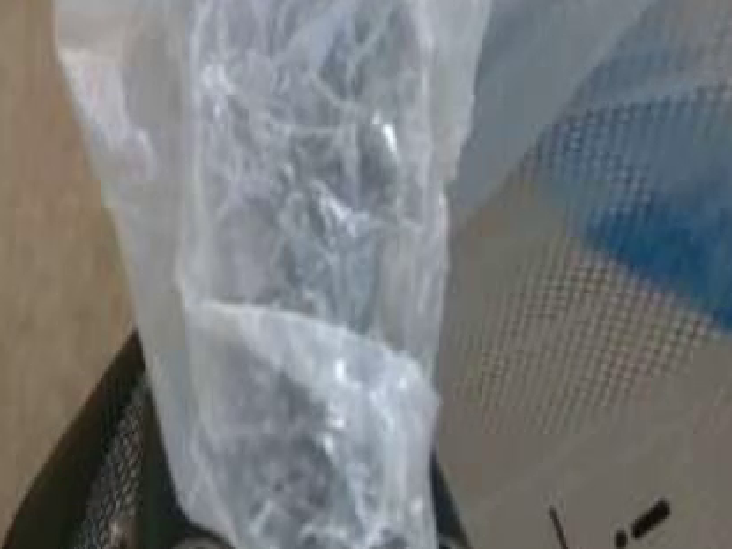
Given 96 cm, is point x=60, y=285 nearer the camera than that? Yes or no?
yes
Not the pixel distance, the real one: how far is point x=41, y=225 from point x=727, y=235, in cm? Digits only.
32
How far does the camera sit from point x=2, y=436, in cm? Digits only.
38
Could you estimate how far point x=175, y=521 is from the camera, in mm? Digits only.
105
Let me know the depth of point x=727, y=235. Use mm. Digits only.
233
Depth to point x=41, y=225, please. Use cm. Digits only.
43
